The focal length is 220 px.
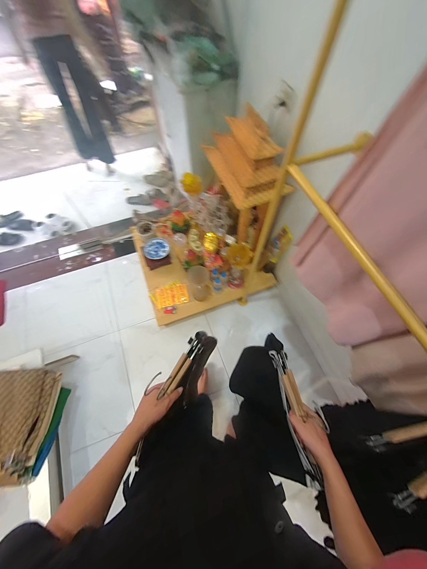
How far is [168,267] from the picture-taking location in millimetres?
1648

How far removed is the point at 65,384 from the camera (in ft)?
4.35

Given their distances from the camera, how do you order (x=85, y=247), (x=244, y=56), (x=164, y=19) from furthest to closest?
(x=85, y=247) > (x=164, y=19) > (x=244, y=56)

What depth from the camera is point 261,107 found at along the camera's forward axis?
1157mm

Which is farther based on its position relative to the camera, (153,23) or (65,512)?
(153,23)

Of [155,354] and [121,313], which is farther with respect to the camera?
[121,313]

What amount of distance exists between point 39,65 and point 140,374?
2.21 meters

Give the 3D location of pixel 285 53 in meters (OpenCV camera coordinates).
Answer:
(0.319, -1.026, 0.974)

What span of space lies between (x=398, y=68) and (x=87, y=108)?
2.15 metres

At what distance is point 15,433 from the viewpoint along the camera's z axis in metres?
0.96

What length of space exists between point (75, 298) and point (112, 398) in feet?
2.63

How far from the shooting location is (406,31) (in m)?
0.53

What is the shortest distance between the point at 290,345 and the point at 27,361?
1516 millimetres

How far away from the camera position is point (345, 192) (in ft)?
1.72

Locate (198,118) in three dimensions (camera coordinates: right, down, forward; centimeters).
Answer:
(-9.3, -100.3, 132.2)

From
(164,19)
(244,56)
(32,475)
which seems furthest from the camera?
(164,19)

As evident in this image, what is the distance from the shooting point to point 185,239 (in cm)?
152.1

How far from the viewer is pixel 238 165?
108.0cm

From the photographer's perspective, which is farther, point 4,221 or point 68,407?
point 4,221

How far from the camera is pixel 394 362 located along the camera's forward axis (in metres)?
0.54

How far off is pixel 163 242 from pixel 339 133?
114.6cm

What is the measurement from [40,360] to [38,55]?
198.5 cm

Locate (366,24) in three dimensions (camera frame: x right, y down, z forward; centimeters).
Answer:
(42.7, -72.6, 61.1)
